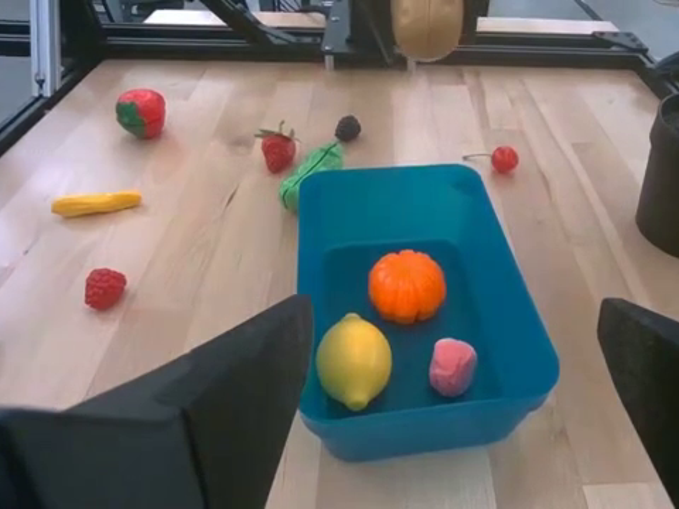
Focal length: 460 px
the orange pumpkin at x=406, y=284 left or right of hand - left
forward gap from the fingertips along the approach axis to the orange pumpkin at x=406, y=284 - 17.6 cm
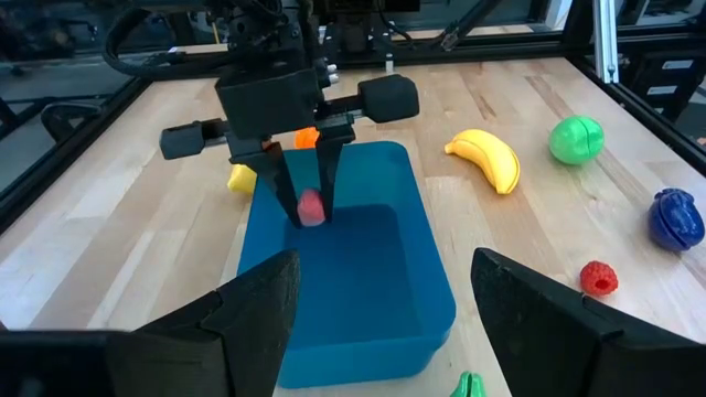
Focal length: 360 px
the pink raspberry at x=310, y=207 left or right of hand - left
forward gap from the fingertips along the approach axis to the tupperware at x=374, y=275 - 15.6 cm
